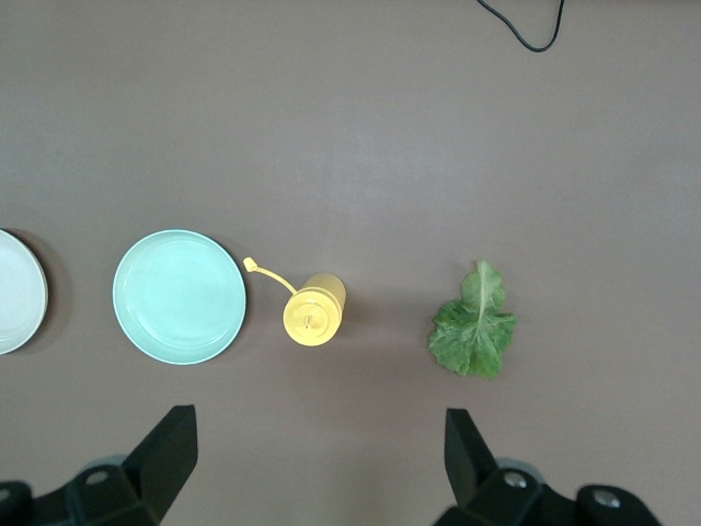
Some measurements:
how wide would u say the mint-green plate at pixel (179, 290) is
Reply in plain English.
The mint-green plate at pixel (179, 290) measures 0.194 meters across.
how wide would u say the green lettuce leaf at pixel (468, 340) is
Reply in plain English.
The green lettuce leaf at pixel (468, 340) measures 0.106 meters across.
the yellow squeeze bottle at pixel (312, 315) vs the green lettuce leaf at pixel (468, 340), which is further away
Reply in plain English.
Comparing the green lettuce leaf at pixel (468, 340) and the yellow squeeze bottle at pixel (312, 315), the more distant object is the green lettuce leaf.
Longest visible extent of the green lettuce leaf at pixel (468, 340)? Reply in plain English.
At its longest, the green lettuce leaf at pixel (468, 340) measures roughly 0.159 meters.
